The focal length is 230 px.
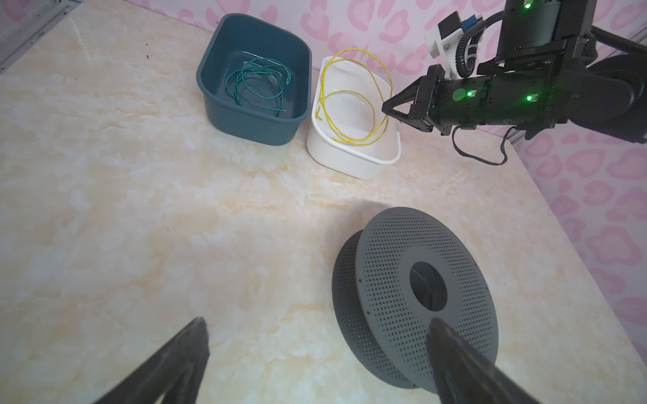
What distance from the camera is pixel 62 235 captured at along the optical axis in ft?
0.748

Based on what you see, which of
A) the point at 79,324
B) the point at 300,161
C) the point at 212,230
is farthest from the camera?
the point at 300,161

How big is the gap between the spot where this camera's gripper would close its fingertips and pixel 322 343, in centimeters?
19.9

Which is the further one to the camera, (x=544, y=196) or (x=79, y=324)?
(x=544, y=196)

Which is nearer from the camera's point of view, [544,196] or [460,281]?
[460,281]

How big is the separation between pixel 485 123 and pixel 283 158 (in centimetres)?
28.4

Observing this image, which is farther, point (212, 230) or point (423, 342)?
point (212, 230)

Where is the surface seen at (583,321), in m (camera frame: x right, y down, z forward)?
(0.524, 0.217, 0.442)

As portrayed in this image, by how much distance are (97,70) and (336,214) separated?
1.339 feet

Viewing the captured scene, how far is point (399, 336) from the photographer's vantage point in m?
0.228

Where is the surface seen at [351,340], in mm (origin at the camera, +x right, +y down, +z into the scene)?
(43, 153, 268)

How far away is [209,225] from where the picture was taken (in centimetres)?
28.3

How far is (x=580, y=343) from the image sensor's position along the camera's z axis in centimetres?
41.0

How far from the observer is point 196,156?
32.2 centimetres

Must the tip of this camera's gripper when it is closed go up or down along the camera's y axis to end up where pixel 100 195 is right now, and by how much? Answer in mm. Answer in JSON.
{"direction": "up", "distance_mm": 58}

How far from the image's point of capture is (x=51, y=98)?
0.953 feet

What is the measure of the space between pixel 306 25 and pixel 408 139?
1.085 ft

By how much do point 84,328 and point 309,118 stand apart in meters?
0.408

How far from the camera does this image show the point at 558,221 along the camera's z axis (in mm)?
642

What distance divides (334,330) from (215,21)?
0.600m

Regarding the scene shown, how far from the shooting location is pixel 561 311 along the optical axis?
432 mm

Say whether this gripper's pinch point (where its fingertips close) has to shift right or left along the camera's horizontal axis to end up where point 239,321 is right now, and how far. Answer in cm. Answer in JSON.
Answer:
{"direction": "left", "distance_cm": 8.1}

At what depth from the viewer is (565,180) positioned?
25.27 inches

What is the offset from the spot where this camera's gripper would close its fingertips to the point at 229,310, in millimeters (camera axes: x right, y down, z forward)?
(-92, 60, 153)

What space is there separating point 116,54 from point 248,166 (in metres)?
0.274

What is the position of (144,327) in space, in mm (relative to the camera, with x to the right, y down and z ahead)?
(-163, 112, 216)

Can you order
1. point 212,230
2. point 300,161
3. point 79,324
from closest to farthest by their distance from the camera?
1. point 79,324
2. point 212,230
3. point 300,161
